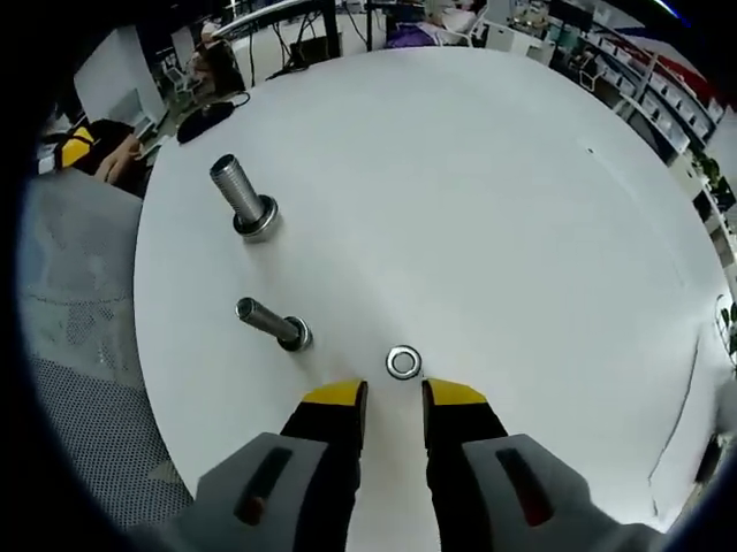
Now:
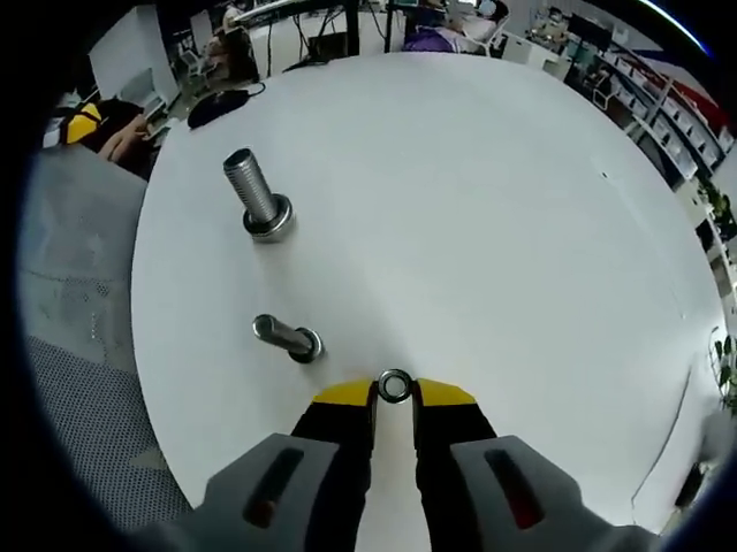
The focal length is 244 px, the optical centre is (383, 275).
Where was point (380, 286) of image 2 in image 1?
[366, 274]
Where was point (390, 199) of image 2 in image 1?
[373, 191]
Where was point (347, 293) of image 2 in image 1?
[334, 283]
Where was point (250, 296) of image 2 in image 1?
[241, 291]
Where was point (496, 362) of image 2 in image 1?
[489, 342]
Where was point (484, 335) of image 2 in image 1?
[473, 315]
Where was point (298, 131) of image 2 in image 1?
[283, 136]
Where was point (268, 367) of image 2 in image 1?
[263, 360]
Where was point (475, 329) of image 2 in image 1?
[463, 310]
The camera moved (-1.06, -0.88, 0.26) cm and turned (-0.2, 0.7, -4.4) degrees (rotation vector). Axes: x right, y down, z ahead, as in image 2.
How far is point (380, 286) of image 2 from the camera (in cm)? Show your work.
In image 1: (366, 274)
Lens distortion: small
With the camera's turn undone = (366, 274) rotated by (0.2, -0.7, 4.4) degrees = (363, 272)
Disparity in x = 363 - 380 = -17 px
Pixels from centre = 363 - 383 = -20 px
Depth = (focal length * move right - pixels from centre * move ahead) / disparity = (244 * (-1.06) - (-20) * 0.26) / (-17) = (-258.64 - (-5.2)) / (-17) = -253.44 / (-17) = 14.9 cm
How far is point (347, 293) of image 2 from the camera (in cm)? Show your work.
In image 1: (334, 283)
Lens distortion: small
With the camera's turn undone = (334, 283) rotated by (0.2, -0.7, 4.4) degrees = (330, 278)
Disparity in x = 330 - 347 = -17 px
Pixels from centre = 330 - 383 = -53 px
Depth = (focal length * move right - pixels from centre * move ahead) / disparity = (244 * (-1.06) - (-53) * 0.26) / (-17) = (-258.64 - (-13.78)) / (-17) = -244.86 / (-17) = 14.4 cm
